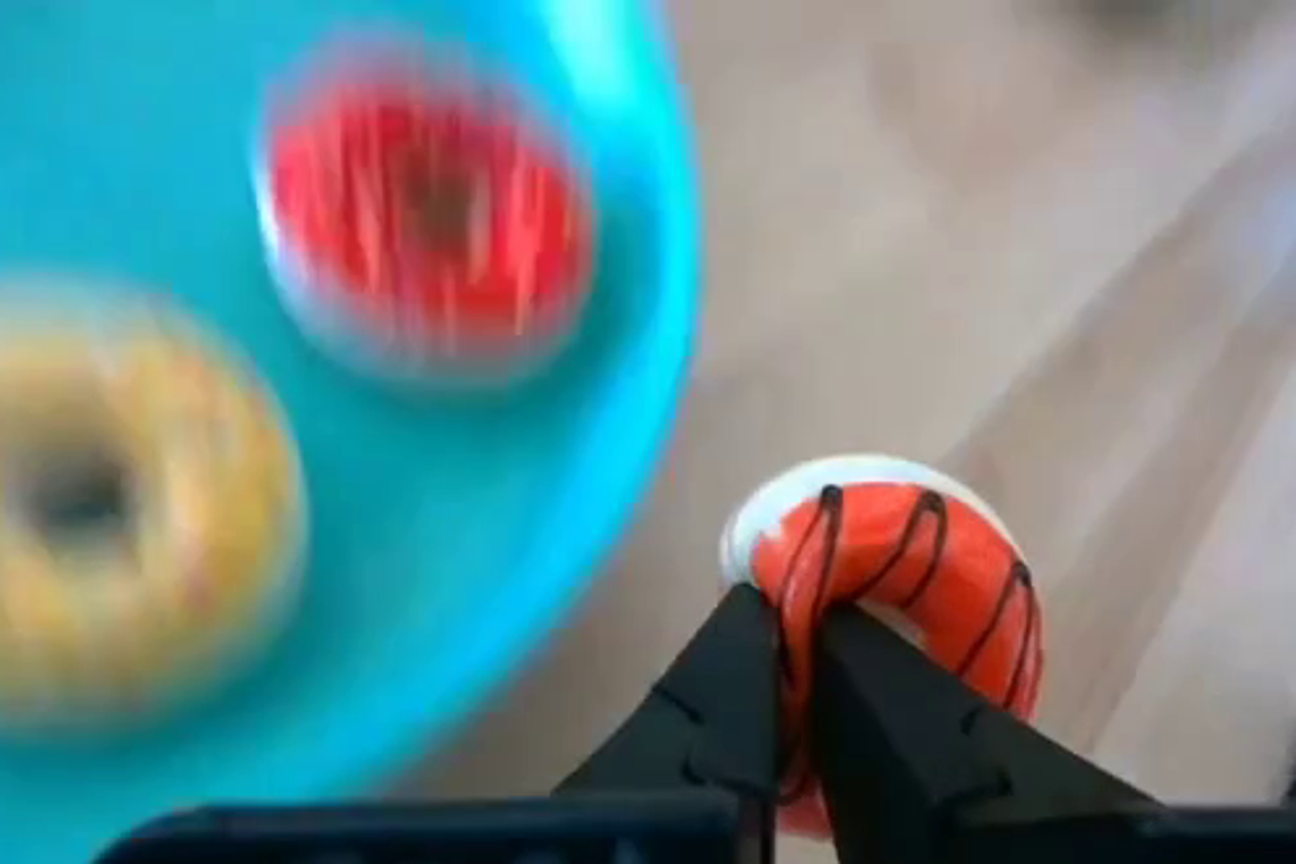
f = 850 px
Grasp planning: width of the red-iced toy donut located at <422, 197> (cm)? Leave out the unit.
4.8
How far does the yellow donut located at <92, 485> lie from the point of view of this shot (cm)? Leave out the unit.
9.6
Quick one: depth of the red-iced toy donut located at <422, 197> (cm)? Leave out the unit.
12.4
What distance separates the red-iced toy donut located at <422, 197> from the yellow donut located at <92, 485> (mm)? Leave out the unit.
58
